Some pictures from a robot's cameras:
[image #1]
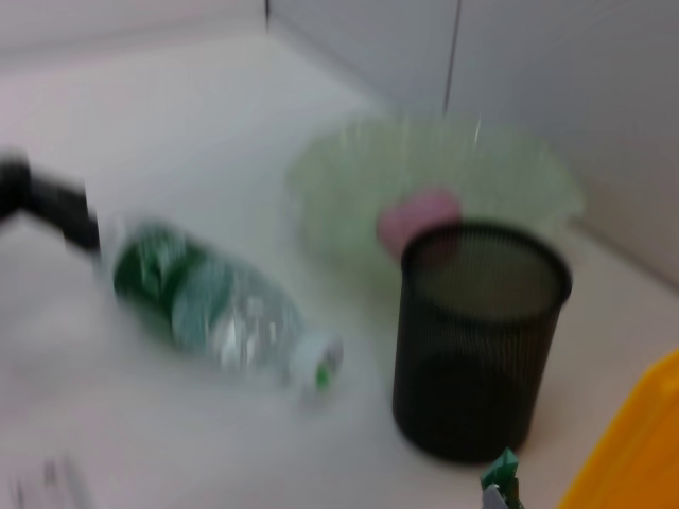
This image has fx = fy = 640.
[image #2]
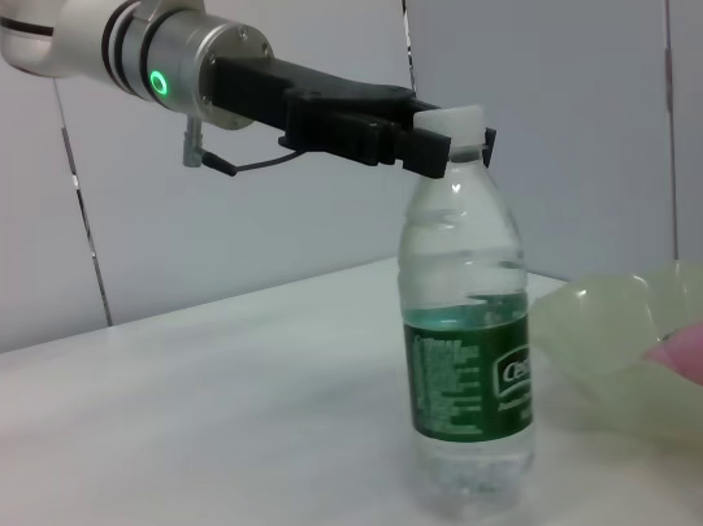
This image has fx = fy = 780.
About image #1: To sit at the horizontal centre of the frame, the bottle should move right.
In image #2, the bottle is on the right.
